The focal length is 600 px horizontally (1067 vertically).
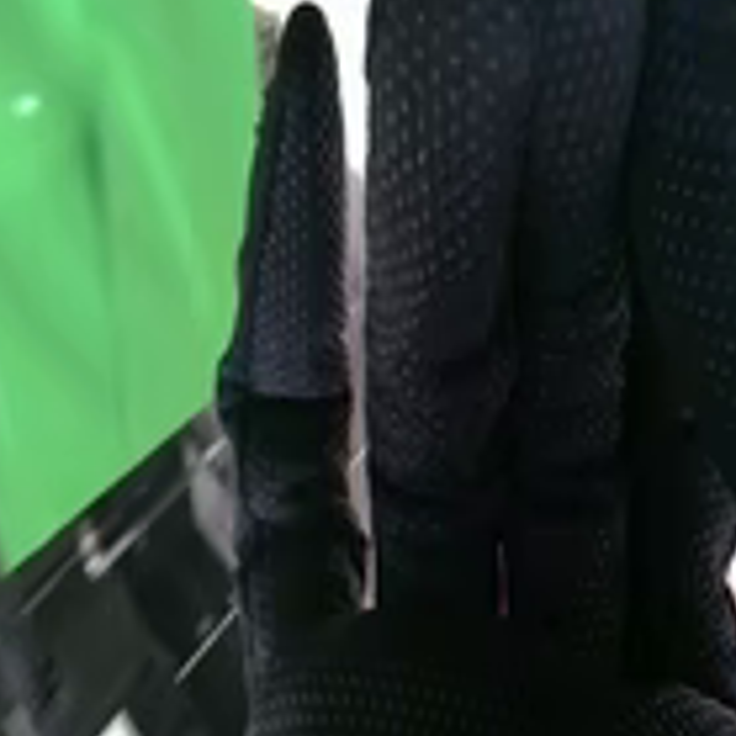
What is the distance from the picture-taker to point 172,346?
1.512 m

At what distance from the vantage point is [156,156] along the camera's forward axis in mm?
1360

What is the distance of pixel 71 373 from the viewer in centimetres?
140.3

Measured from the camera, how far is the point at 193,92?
4.472ft

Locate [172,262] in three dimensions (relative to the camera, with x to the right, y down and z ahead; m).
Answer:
(-0.442, -0.135, 1.449)

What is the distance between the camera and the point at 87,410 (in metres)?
1.449

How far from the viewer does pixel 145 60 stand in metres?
1.294

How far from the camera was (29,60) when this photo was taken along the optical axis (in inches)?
47.21

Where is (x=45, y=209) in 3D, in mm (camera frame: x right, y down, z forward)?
(-631, -176, 1283)

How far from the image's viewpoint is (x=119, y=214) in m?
1.358

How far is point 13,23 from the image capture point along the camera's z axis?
1.171 metres
